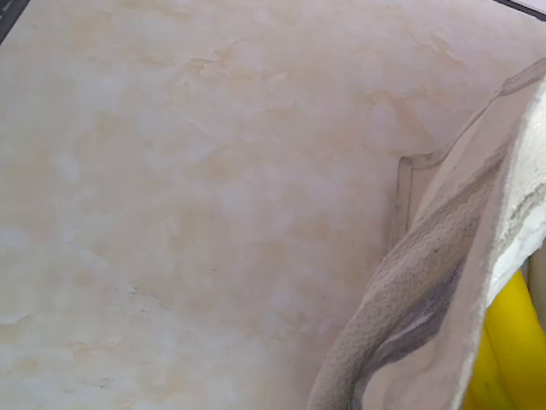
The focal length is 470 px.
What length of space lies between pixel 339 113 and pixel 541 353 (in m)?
0.264

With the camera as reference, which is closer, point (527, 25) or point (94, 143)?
point (94, 143)

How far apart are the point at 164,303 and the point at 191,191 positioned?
0.082 meters

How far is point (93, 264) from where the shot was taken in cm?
36.6

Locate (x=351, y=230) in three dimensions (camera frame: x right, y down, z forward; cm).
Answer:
(6.6, 1.9, 38.6)

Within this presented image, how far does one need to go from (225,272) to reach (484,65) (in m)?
0.335

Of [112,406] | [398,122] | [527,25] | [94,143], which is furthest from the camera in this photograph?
[527,25]

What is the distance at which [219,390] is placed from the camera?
1.084ft

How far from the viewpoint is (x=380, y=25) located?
48.7 cm

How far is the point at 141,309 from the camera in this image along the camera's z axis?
35.4 centimetres

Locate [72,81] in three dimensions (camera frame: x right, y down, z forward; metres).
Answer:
(-0.143, -0.086, 0.434)

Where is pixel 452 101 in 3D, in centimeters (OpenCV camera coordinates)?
(17.8, -9.8, 45.1)

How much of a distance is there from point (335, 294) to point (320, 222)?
0.189ft

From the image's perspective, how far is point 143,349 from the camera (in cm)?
34.2

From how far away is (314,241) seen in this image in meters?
0.380

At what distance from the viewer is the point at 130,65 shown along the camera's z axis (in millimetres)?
444

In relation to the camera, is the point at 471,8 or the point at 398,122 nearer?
the point at 398,122

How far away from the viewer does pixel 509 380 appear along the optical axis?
0.267 meters

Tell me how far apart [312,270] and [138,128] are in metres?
0.169

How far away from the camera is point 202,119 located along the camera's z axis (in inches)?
16.70

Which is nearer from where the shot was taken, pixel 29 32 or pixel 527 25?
pixel 29 32

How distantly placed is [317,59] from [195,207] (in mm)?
179

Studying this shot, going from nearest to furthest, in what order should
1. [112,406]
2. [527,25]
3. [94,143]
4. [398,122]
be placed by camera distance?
[112,406] < [94,143] < [398,122] < [527,25]
